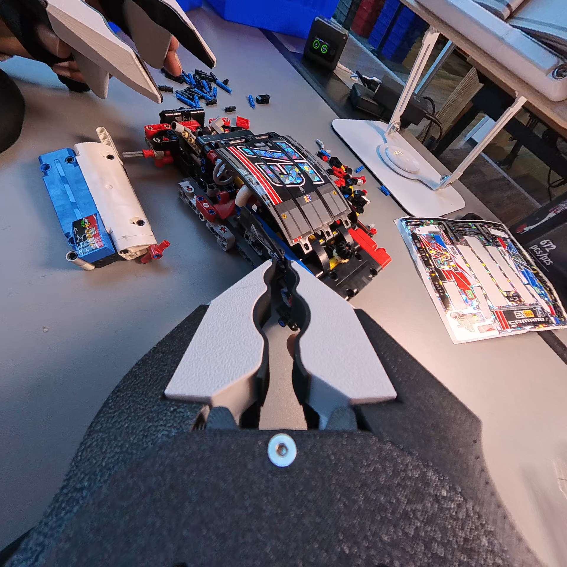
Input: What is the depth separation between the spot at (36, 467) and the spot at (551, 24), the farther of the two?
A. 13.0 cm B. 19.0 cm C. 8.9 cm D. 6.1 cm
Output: C
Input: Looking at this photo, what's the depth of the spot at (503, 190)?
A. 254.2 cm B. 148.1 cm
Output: A
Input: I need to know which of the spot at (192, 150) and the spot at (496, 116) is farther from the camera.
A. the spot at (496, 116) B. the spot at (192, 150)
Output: A
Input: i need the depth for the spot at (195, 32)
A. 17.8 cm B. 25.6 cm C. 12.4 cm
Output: A
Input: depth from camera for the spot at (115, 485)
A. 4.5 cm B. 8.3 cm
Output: A
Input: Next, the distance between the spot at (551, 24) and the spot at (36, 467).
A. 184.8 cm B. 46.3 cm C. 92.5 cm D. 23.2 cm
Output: B
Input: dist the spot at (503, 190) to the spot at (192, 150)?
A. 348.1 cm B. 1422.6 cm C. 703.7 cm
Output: A
